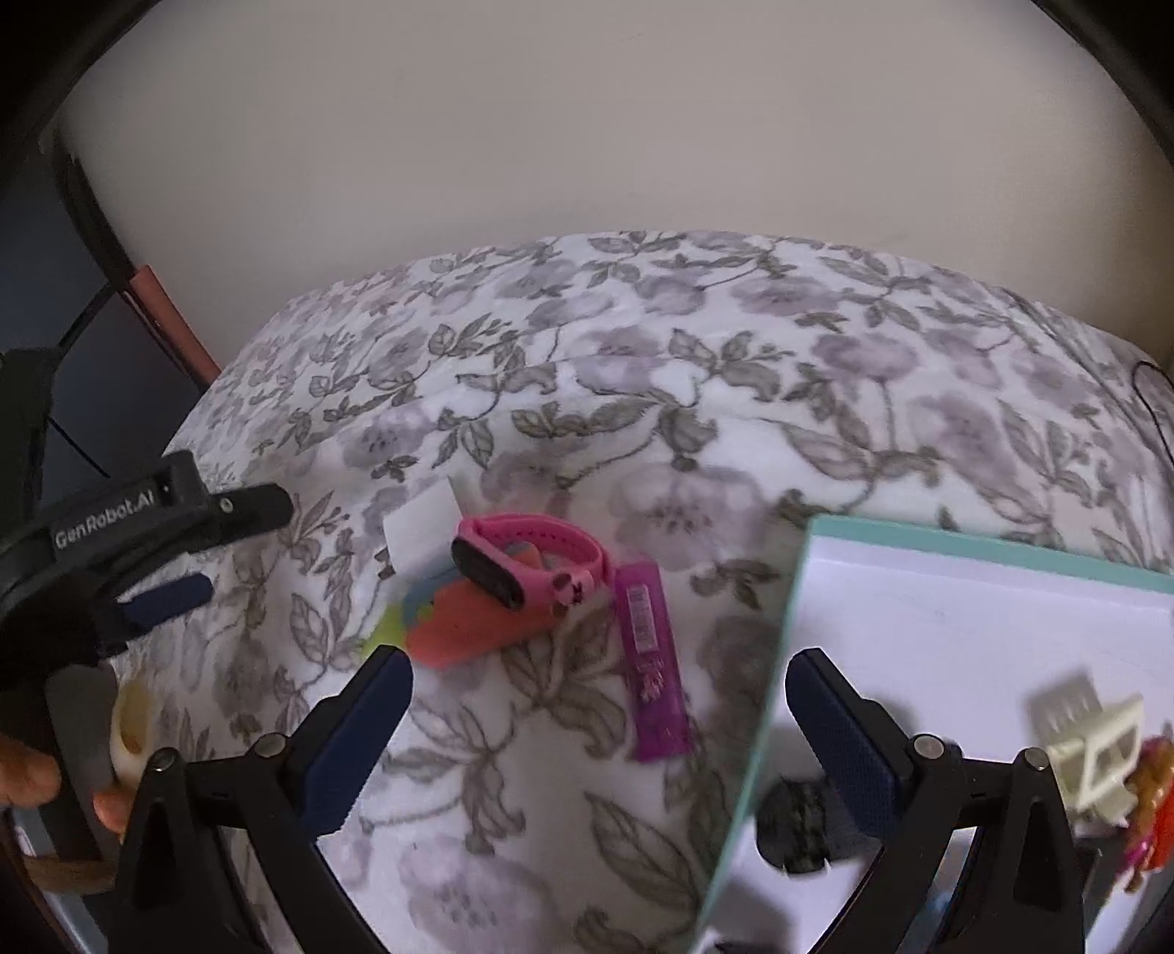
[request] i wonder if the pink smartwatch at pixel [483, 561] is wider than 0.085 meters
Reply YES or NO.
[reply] NO
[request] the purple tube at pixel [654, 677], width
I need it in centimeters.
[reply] 1.8 centimeters
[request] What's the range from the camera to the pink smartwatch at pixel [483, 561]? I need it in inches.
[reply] 6.7 inches
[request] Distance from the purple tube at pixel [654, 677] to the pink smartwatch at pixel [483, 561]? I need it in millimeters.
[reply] 78 millimeters
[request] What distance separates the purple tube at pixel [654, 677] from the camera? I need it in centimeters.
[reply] 15.9 centimeters
